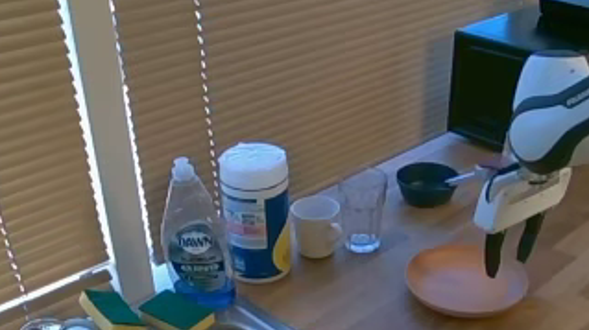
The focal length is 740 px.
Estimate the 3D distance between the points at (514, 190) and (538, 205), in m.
0.09
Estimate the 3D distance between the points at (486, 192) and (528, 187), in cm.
8.5
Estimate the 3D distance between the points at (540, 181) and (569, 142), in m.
0.20
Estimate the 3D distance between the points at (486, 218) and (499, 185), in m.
0.05
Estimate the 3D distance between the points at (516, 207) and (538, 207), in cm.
6.6
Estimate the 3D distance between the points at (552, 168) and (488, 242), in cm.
22.5
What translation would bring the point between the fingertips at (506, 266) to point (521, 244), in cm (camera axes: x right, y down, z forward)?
2.8, -3.5, 1.5
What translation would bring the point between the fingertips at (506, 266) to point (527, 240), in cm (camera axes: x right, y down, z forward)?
3.4, -4.1, 0.5
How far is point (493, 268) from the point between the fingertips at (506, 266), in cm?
5.4
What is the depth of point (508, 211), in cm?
107.9
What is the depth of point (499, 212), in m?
1.06
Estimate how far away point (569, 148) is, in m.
0.91
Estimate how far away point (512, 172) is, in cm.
107.0
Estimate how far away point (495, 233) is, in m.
1.10
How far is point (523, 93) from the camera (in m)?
1.03
